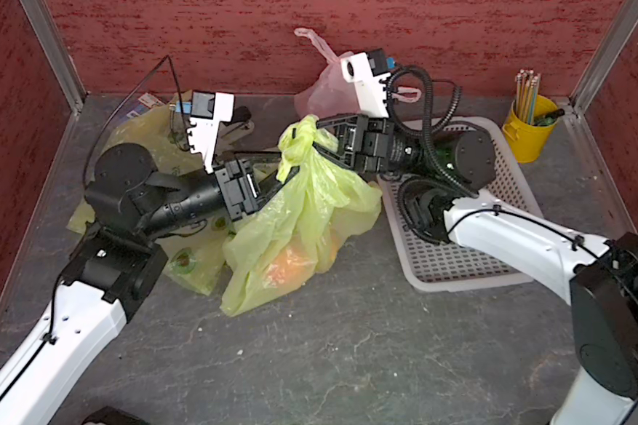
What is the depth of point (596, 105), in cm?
121.3
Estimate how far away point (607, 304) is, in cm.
46.8
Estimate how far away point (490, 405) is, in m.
0.820
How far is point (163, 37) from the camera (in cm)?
113.8
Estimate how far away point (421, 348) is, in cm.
87.6
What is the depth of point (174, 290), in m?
0.934
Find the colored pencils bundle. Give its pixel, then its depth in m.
(527, 81), 1.024 m
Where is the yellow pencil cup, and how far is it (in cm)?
(530, 143), 107.1 cm
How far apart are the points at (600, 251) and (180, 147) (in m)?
0.447
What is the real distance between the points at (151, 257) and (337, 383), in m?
0.446
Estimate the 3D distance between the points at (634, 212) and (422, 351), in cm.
56.9
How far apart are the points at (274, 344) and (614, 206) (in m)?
0.762
